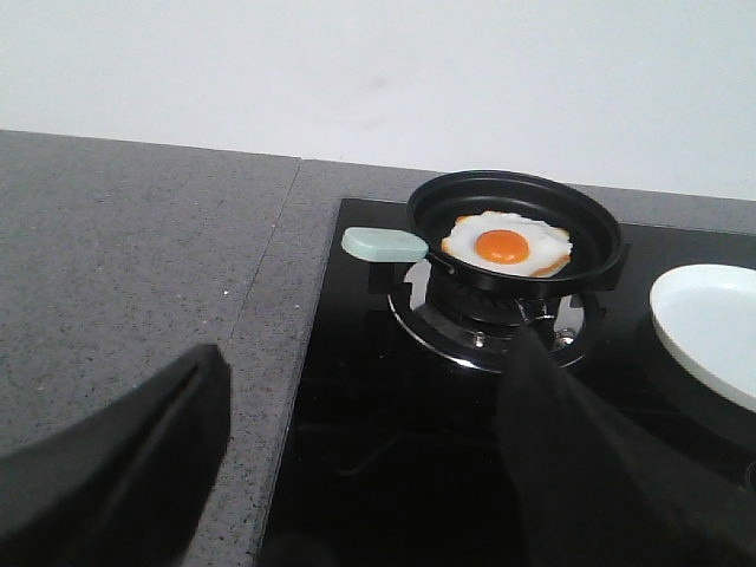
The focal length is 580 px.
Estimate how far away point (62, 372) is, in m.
0.408
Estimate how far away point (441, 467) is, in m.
0.361
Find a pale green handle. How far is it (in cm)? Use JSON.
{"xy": [371, 245], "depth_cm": 34.9}
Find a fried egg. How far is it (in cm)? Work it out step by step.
Position in the image: (502, 242)
Edges: (452, 229), (569, 258)
Size in the image = sqrt((569 - 452)^2 + (258 - 229)^2) = 121 px
True size ≈ 9.1 cm
Depth = focal length * true size / size in the image = 580 * 9.1 / 121 = 43.6 cm
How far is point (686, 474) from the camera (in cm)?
7.7
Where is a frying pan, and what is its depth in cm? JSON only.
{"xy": [453, 195], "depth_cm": 50.4}
